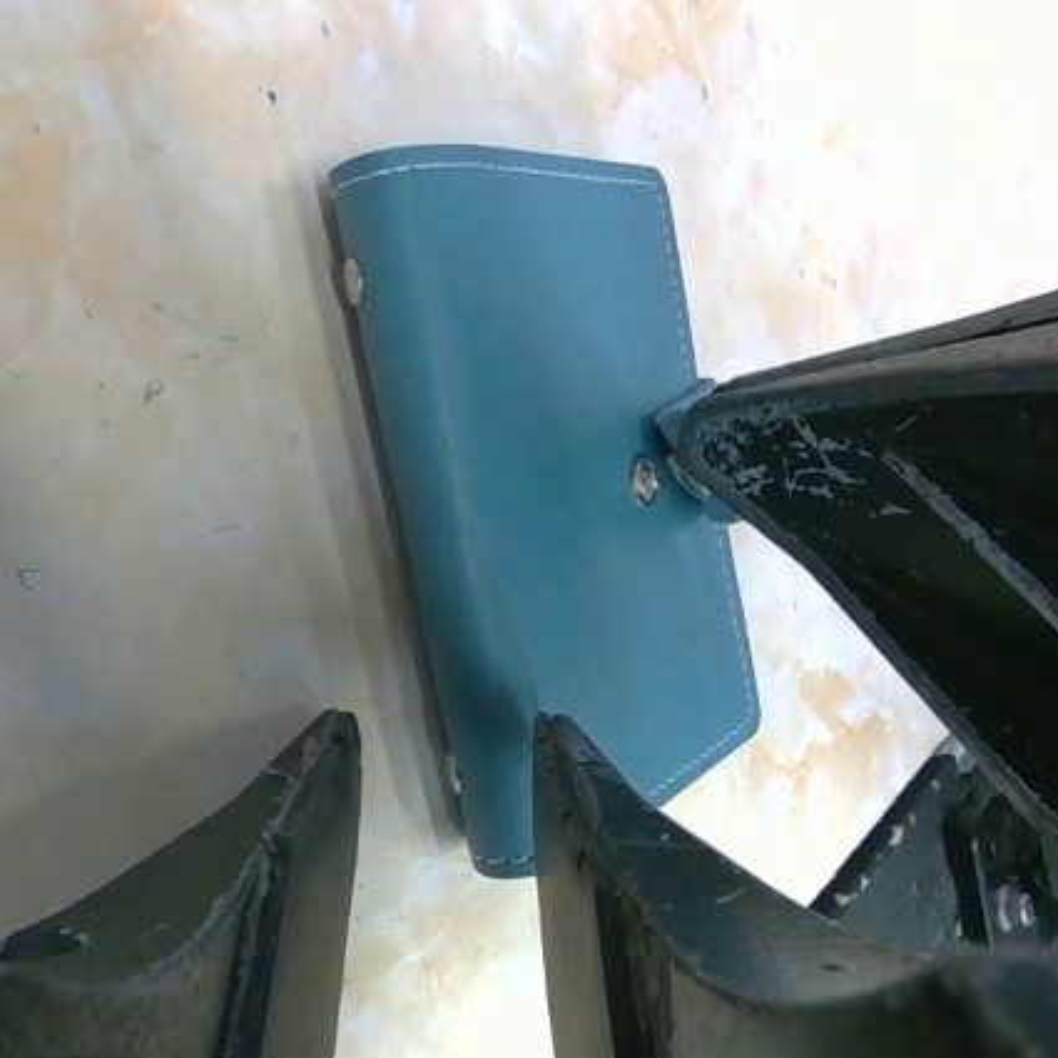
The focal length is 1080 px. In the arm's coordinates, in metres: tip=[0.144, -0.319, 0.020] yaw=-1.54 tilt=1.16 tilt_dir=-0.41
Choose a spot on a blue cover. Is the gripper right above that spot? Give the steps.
Blue cover: at (524, 317)
Where the gripper would land: (373, 736)
Offset right in the picture ≈ 0.012 m
Offset up in the picture ≈ 0.062 m
Picture right, in the arm's axes = (cos(yaw), sin(yaw)) = (cos(-1.54), sin(-1.54)) = (0.031, -1.000)
Picture up, in the arm's axes = (-sin(yaw), cos(yaw)) = (1.000, 0.031)
Move = offset right × picture right + offset up × picture up = 0.012 × (0.031, -1.000) + 0.062 × (1.000, 0.031) = (0.062, -0.010) m
New position = tip + move = (0.144, -0.319) + (0.062, -0.010) = (0.206, -0.329) m
Distance to move = √(0.062² + (-0.010)²) = 0.063 m
Lined up (within 0.02 m)? 0.063 ≥ 0.02, so no
